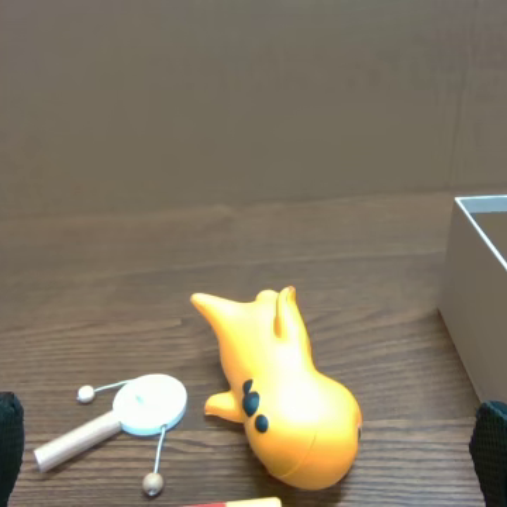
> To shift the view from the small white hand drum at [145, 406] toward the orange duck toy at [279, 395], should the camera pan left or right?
right
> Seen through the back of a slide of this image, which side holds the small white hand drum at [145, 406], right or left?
right
